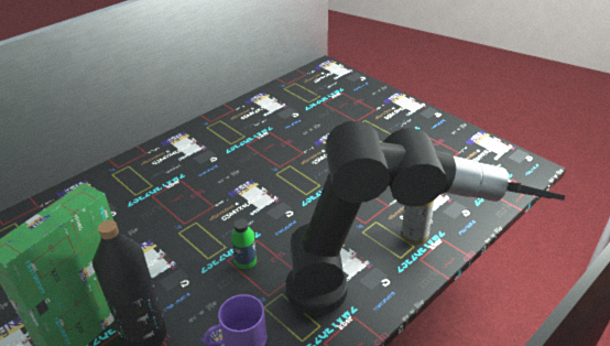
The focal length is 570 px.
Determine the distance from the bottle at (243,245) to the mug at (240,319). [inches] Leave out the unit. 6.3
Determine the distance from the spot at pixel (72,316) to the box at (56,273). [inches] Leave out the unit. 4.6
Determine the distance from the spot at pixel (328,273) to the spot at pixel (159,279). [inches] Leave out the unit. 16.0
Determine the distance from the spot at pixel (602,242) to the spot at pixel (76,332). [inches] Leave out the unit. 63.2
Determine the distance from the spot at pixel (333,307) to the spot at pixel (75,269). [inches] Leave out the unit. 20.0
